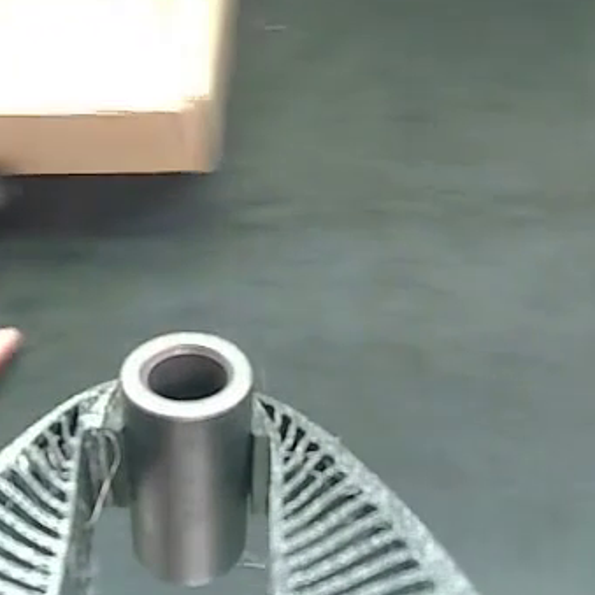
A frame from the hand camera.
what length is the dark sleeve Measured end to end, the dark sleeve is approximately 4.2 cm.
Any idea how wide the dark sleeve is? The estimated width of the dark sleeve is 1.9 cm.
